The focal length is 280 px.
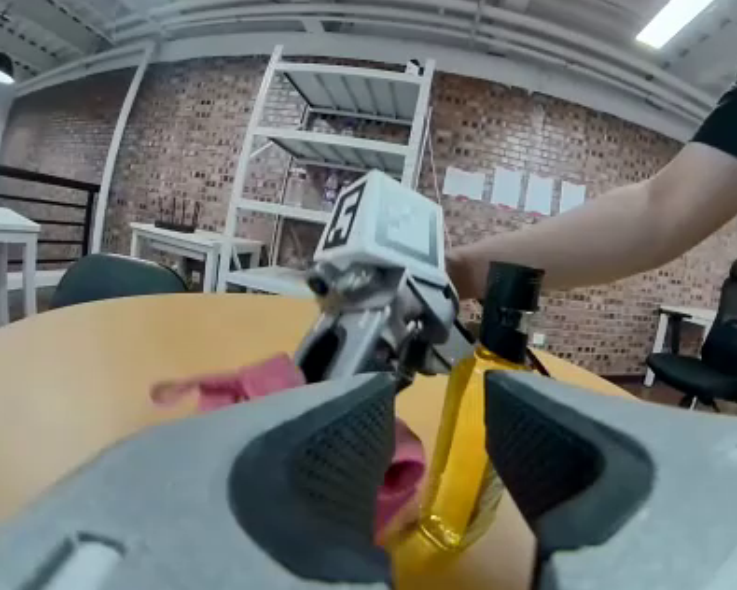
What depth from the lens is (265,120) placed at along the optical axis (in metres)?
2.103

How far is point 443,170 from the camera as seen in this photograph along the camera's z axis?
1.885m

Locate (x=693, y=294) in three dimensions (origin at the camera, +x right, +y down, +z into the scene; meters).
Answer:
(3.040, 0.173, 1.606)

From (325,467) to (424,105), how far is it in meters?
1.599

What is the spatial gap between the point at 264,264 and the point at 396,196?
90.52 inches

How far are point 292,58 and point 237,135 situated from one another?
827 mm

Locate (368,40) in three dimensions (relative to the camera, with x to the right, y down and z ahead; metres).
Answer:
(-0.127, -2.112, 1.817)

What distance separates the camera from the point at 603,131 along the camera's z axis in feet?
5.100

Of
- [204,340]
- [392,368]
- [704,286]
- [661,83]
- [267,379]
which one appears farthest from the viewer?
[704,286]

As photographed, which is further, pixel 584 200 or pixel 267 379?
pixel 584 200

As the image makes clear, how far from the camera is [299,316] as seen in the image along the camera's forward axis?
69.2cm

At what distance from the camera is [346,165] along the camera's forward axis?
6.560 feet

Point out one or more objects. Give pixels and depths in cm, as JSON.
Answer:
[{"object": "bottle", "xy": [459, 488], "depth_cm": 15.7}]

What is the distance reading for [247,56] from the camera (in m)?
2.049

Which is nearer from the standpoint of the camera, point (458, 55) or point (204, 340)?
point (204, 340)

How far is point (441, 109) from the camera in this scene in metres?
1.803

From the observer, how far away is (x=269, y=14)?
1666mm

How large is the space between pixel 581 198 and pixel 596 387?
203.8 cm
